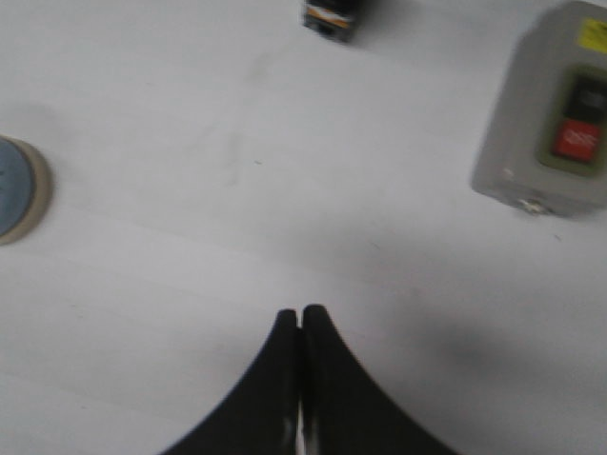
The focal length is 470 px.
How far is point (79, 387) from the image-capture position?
27.2cm

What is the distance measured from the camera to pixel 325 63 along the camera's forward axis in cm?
27.7

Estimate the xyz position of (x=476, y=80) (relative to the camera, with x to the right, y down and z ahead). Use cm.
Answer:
(10.3, -8.7, 27.9)

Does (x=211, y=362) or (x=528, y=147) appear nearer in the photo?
(x=528, y=147)

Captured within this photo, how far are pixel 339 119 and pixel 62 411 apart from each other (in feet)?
0.762

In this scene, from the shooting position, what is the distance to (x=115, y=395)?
0.273 metres

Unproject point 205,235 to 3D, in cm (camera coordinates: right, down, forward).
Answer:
(-5.7, 0.5, 27.4)

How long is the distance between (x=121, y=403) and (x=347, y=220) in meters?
0.167

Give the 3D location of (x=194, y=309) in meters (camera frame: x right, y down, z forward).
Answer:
(-0.063, 0.048, 0.274)

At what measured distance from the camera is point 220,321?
27.4cm

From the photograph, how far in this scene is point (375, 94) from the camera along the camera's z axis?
0.912ft

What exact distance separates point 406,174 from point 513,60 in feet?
0.293

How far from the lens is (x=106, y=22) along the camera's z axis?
0.273 m

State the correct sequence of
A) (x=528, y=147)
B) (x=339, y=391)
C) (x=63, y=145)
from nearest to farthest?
(x=339, y=391), (x=528, y=147), (x=63, y=145)

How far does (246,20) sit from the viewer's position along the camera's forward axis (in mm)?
276

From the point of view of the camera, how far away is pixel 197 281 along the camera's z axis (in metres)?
0.274

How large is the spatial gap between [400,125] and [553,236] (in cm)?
11.2

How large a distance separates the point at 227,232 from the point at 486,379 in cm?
17.5

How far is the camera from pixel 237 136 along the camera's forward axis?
275 mm

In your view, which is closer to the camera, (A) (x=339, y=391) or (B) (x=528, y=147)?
(A) (x=339, y=391)

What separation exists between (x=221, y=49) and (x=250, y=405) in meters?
0.245

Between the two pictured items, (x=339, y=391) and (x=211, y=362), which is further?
(x=211, y=362)

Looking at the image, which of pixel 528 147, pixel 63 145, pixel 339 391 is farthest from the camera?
pixel 63 145
